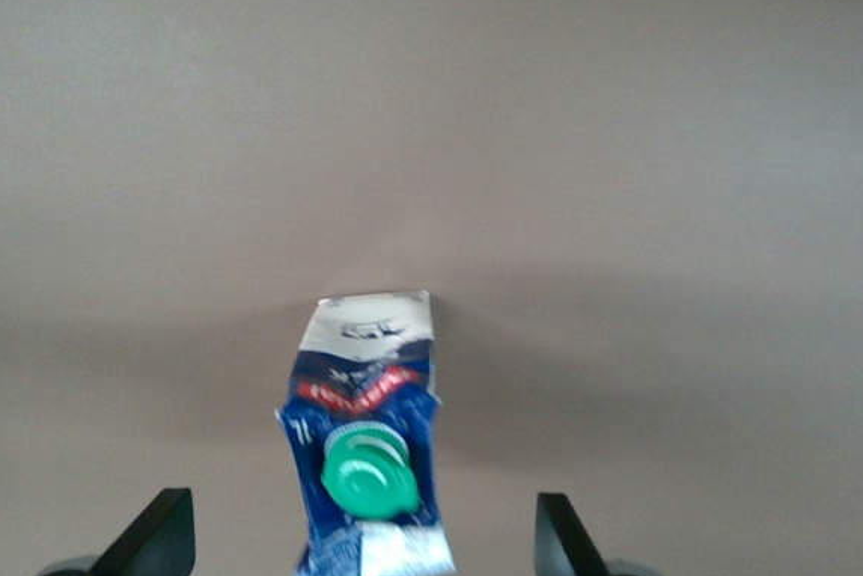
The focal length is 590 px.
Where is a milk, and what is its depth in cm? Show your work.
Pixel: (368, 445)
Edges: (292, 449), (432, 437)
Apparent size = sqrt((432 - 292)^2 + (449 - 437)^2) = 141 px
Real size ≈ 5.5 cm
Distance from the camera = focal length * real size / apparent size = 590 * 5.5 / 141 = 23.0 cm
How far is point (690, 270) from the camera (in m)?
0.397
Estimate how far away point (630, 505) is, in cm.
43.4
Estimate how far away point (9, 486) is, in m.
0.422
